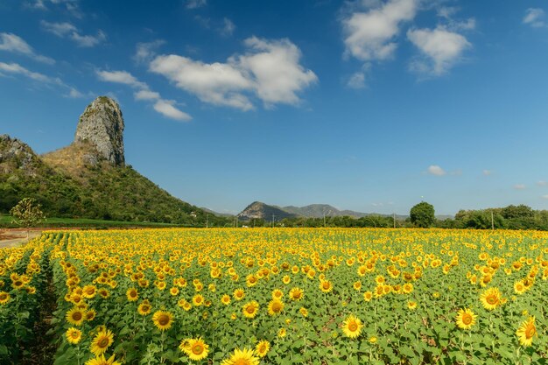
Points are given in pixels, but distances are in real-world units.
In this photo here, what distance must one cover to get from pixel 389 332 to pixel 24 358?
7753 millimetres

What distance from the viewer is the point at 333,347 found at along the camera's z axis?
16.1 ft

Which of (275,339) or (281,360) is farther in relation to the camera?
(275,339)

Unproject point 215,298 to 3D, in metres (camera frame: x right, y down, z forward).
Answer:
(-1.37, 2.73, 7.50)

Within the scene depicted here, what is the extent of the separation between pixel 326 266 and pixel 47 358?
6.78 meters

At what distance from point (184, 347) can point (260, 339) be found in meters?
1.58

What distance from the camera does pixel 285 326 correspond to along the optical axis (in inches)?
227

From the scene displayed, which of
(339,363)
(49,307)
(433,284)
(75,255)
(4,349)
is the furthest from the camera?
(75,255)

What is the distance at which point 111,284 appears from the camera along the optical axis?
23.4 ft

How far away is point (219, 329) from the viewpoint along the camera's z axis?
595 centimetres

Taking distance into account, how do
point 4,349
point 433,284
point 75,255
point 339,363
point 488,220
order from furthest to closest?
point 488,220 → point 75,255 → point 433,284 → point 4,349 → point 339,363

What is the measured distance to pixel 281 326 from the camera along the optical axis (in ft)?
19.1

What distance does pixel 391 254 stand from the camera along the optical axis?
1514 centimetres

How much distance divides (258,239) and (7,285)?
19.3 meters

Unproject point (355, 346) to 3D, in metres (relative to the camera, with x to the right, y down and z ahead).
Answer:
(1.22, 2.44, 4.76)

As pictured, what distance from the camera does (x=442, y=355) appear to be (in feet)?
16.5

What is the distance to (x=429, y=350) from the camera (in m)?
4.66

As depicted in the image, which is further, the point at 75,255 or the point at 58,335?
the point at 75,255

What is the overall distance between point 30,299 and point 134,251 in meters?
6.98

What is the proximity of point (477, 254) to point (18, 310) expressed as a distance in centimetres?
1709

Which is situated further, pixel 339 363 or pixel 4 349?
pixel 4 349

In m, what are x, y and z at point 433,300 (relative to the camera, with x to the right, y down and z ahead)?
(4.02, 2.97, 8.04)

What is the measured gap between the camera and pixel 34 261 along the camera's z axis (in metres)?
11.6
